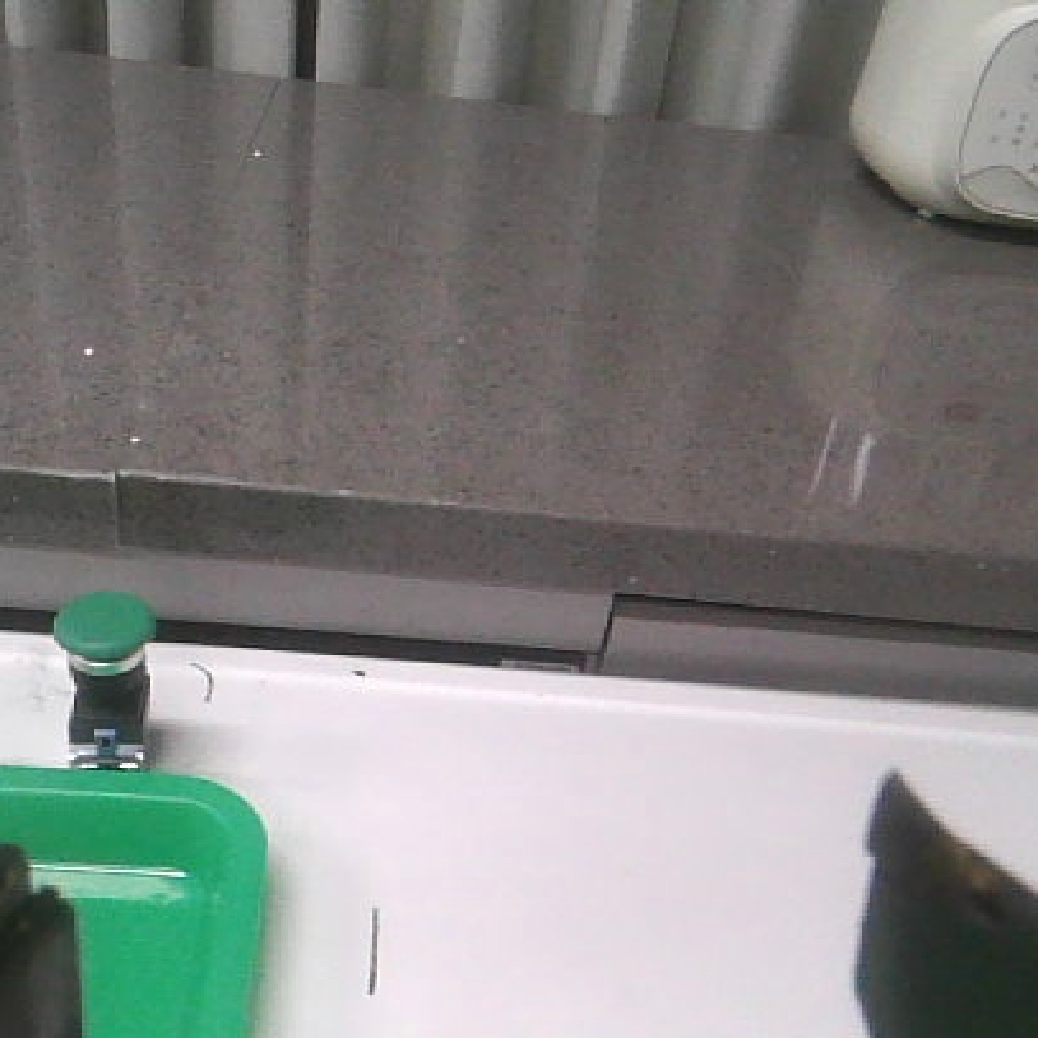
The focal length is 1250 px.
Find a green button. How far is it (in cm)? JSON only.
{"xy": [103, 626], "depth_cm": 48.4}
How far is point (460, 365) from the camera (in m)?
0.65
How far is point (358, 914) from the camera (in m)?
0.48
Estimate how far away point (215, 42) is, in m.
1.01
